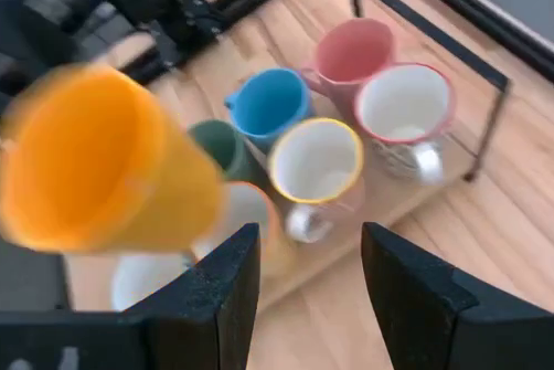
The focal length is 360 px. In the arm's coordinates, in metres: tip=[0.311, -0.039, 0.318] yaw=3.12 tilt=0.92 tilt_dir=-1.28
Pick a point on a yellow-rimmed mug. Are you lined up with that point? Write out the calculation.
Yellow-rimmed mug: at (316, 162)
Spot straight below the gripper: (408, 330)
Error right in the image ≈ -0.056 m
Error up in the image ≈ 0.150 m
Image right, in the arm's axes = (cos(yaw), sin(yaw)) = (cos(3.12), sin(3.12)) = (-1.000, 0.022)
Image up, in the arm's axes = (-sin(yaw), cos(yaw)) = (-0.022, -1.000)
Move = error right · image right + error up · image up = -0.056 · (-1.000, 0.022) + 0.150 · (-0.022, -1.000) = (0.053, -0.151) m
Target = tip + move = (0.311, -0.039) + (0.053, -0.151) = (0.364, -0.190) m
Distance to move = √(0.053² + (-0.151)²) = 0.160 m
Lined up (within 0.02 m)? 0.160 ≥ 0.02, so no
